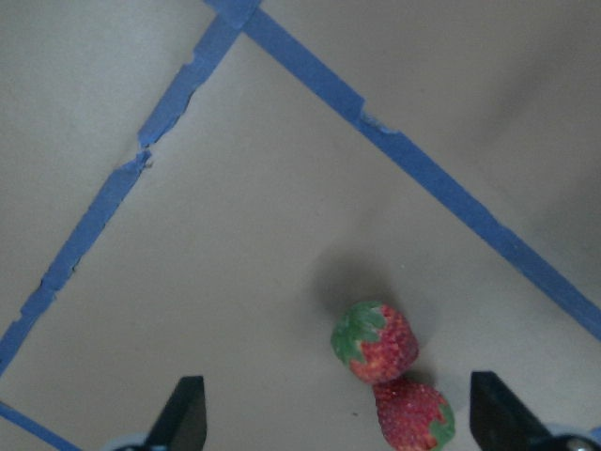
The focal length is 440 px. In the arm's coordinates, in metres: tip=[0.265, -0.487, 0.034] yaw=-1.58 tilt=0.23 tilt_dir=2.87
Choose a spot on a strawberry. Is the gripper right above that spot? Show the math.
Strawberry: at (374, 342)
Where the gripper would land: (334, 357)
Offset right in the picture ~ 0.015 m
Offset up in the picture ~ 0.011 m
Picture right, in the arm's axes = (cos(yaw), sin(yaw)) = (cos(-1.58), sin(-1.58)) = (-0.009, -1.000)
Picture up, in the arm's axes = (-sin(yaw), cos(yaw)) = (1.000, -0.009)
Move = offset right * picture right + offset up * picture up = 0.015 * (-0.009, -1.000) + 0.011 * (1.000, -0.009) = (0.011, -0.015) m
New position = tip + move = (0.265, -0.487) + (0.011, -0.015) = (0.276, -0.502) m
Distance to move = sqrt(0.011**2 + (-0.015)**2) = 0.019 m
Lined up (within 0.02 m)? 0.019 < 0.02, so yes
